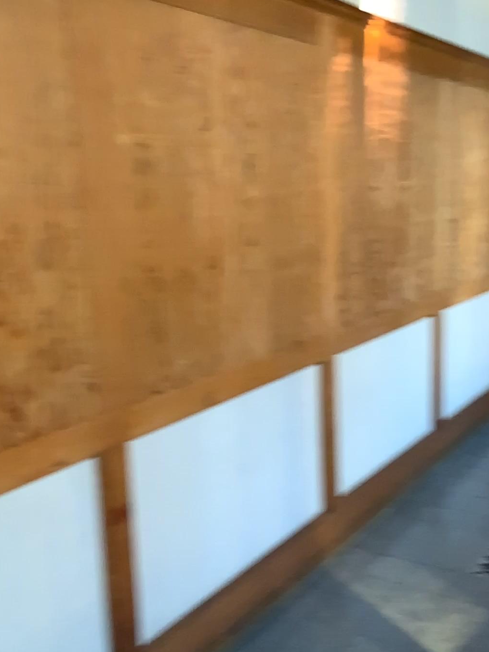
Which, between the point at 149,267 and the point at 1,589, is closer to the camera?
the point at 1,589

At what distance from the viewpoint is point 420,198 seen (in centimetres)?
391

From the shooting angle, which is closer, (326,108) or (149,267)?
(149,267)

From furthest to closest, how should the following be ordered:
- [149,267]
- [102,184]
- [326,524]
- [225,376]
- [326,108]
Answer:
[326,524], [326,108], [225,376], [149,267], [102,184]

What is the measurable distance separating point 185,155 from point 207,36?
39 cm

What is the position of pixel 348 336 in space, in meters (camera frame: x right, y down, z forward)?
(0.45, 0.05, 3.35)

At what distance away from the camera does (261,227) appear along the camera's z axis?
2.72m

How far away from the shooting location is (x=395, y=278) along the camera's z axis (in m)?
3.73

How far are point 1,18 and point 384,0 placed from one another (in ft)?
7.17

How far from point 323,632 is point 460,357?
2.37 metres

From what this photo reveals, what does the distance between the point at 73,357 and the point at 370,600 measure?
161 centimetres

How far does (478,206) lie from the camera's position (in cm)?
468

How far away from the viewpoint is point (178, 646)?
97.7 inches

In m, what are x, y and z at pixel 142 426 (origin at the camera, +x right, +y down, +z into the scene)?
(-0.30, 0.30, 2.27)

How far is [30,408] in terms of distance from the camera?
190 cm

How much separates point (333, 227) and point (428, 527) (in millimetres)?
1450

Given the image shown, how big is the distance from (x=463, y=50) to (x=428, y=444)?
7.22ft

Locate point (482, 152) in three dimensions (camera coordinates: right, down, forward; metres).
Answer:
(1.45, -1.06, 4.68)

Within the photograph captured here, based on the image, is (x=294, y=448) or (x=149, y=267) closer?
(x=149, y=267)

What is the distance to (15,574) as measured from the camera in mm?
1928

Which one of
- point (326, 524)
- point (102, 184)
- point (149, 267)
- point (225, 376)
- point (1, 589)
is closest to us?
point (1, 589)

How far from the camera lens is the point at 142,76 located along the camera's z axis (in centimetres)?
215

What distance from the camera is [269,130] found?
2706 millimetres
